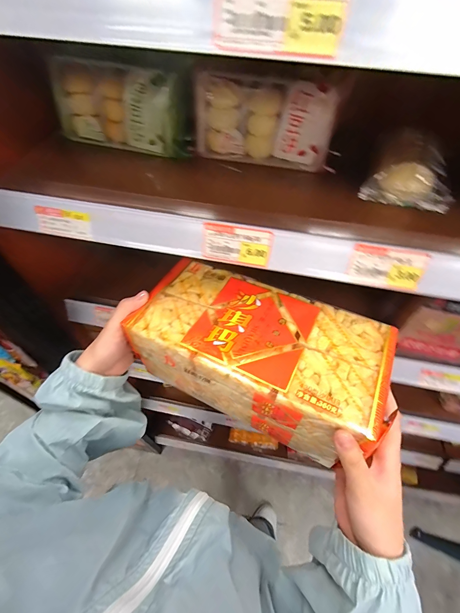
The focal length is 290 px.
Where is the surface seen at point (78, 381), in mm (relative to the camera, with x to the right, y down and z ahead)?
(-158, 78, 301)

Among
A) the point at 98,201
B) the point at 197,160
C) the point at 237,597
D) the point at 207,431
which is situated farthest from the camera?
the point at 207,431

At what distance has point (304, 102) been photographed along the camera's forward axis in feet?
0.998

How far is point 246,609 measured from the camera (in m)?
0.230

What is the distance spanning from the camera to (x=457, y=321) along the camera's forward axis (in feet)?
1.179

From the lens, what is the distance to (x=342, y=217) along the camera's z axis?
34.8 centimetres

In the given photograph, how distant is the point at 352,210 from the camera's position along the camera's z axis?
34.5 cm

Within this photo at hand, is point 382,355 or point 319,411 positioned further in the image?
point 382,355

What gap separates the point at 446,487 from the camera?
1139 millimetres

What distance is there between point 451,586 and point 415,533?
0.536 feet

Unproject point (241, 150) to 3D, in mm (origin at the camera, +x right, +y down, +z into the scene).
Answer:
(14, -192, 355)

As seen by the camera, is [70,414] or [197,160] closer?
[70,414]

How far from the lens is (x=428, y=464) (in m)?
0.845

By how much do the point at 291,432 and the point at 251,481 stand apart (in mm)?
1138

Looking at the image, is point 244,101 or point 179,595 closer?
point 179,595

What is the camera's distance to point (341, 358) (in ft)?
0.856

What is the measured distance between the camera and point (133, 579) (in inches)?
8.88

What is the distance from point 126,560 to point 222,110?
1.493ft

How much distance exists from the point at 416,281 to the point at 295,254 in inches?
4.71

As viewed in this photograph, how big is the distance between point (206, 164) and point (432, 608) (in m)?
1.739

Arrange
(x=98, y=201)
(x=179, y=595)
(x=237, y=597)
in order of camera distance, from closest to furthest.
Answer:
(x=179, y=595) < (x=237, y=597) < (x=98, y=201)

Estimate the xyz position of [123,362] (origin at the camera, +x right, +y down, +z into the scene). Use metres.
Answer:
(-0.123, 0.065, 0.334)

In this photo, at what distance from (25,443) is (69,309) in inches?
8.49
